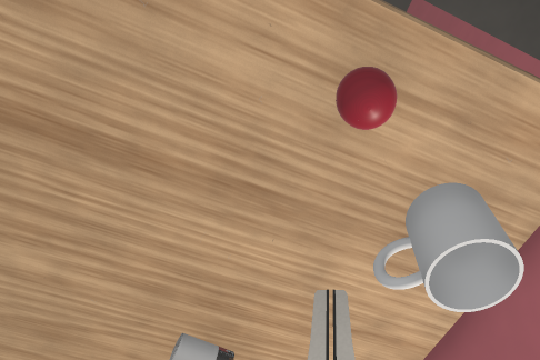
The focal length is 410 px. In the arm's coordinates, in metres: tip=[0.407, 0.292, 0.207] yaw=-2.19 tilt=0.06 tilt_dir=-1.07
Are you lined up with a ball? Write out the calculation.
Ball: pixel (366, 98)
Spot straight below the gripper: (322, 78)
Offset right in the image ≈ 0.028 m
Offset up in the image ≈ -0.002 m
Image right, in the arm's axes = (cos(yaw), sin(yaw)) = (cos(-2.19), sin(-2.19)) = (-0.580, -0.814)
Image up, in the arm's axes = (-sin(yaw), cos(yaw)) = (0.814, -0.580)
Move = offset right × image right + offset up × image up = 0.028 × (-0.580, -0.814) + (-0.002) × (0.814, -0.580) = (-0.018, -0.022) m
Goal = tip + move = (0.407, 0.292) + (-0.018, -0.022) = (0.389, 0.270) m
Length of the move = √((-0.018)² + (-0.022)²) = 0.028 m
Lined up (within 0.02 m)? 0.028 ≥ 0.02, so no
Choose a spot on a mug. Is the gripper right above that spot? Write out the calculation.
Mug: pixel (463, 268)
Spot straight below the gripper: (322, 78)
Offset right in the image ≈ 0.122 m
Offset up in the image ≈ -0.155 m
Image right, in the arm's axes = (cos(yaw), sin(yaw)) = (cos(-2.19), sin(-2.19)) = (-0.580, -0.814)
Image up, in the arm's axes = (-sin(yaw), cos(yaw)) = (0.814, -0.580)
Move = offset right × image right + offset up × image up = 0.122 × (-0.580, -0.814) + (-0.155) × (0.814, -0.580) = (-0.197, -0.009) m
Goal = tip + move = (0.407, 0.292) + (-0.197, -0.009) = (0.210, 0.283) m
Length of the move = √((-0.197)² + (-0.009)²) = 0.197 m
Lined up (within 0.02 m)? 0.197 ≥ 0.02, so no
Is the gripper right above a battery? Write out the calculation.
Battery: pixel (202, 357)
Spot straight below the gripper: (322, 78)
Offset right in the image ≈ -0.131 m
Offset up in the image ≈ -0.279 m
Image right, in the arm's axes = (cos(yaw), sin(yaw)) = (cos(-2.19), sin(-2.19)) = (-0.580, -0.814)
Image up, in the arm's axes = (-sin(yaw), cos(yaw)) = (0.814, -0.580)
Move = offset right × image right + offset up × image up = -0.131 × (-0.580, -0.814) + (-0.279) × (0.814, -0.580) = (-0.151, 0.268) m
Goal = tip + move = (0.407, 0.292) + (-0.151, 0.268) = (0.256, 0.560) m
Length of the move = √((-0.151)² + 0.268²) = 0.308 m
Lined up (within 0.02 m)? 0.308 ≥ 0.02, so no
